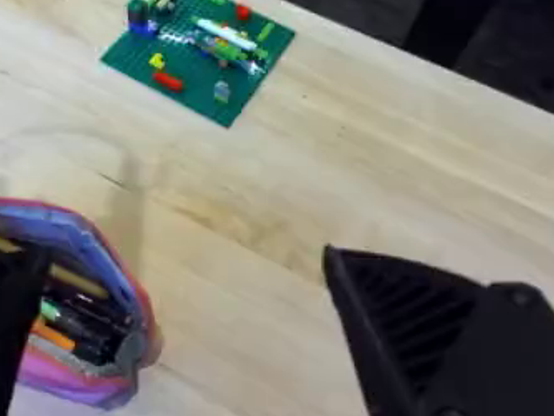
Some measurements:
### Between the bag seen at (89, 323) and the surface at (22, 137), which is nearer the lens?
It's the bag seen at (89, 323).

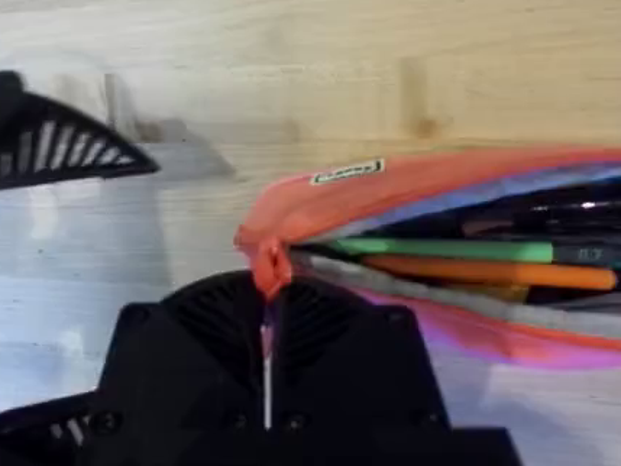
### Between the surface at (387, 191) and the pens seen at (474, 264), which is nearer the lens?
It's the surface at (387, 191).

